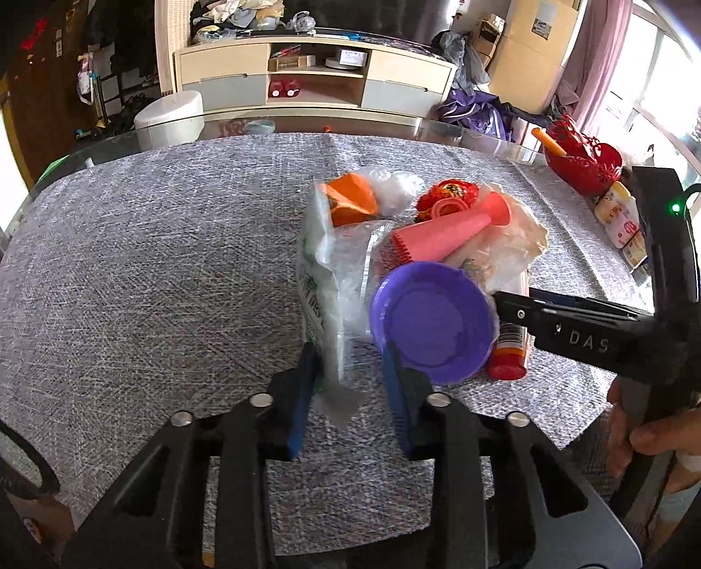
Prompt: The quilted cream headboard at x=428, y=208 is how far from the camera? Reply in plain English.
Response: I'd need a view that shows the quilted cream headboard, and this one doesn't.

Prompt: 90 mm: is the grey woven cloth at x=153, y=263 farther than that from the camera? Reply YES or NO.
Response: YES

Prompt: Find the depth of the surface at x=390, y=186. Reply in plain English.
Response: Roughly 207 mm.

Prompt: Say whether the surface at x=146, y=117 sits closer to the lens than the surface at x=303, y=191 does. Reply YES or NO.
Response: NO

